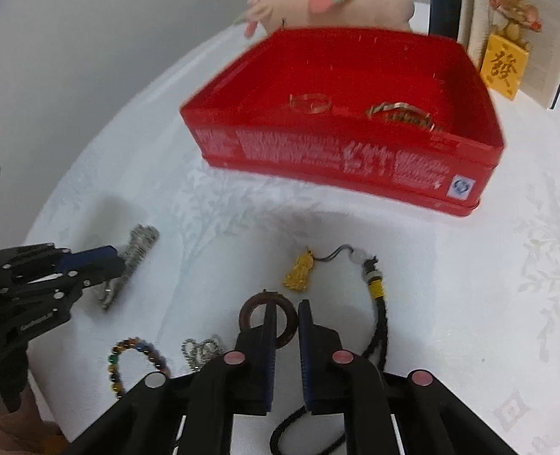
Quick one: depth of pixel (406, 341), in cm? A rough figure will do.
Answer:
~13 centimeters.
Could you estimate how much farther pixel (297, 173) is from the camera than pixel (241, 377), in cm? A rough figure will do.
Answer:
~13 centimeters.
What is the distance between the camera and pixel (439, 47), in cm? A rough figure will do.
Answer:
~22 centimeters.
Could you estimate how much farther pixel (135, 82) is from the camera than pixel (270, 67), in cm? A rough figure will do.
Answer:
~47 centimeters.
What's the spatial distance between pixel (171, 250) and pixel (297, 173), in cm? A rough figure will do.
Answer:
~12 centimeters.
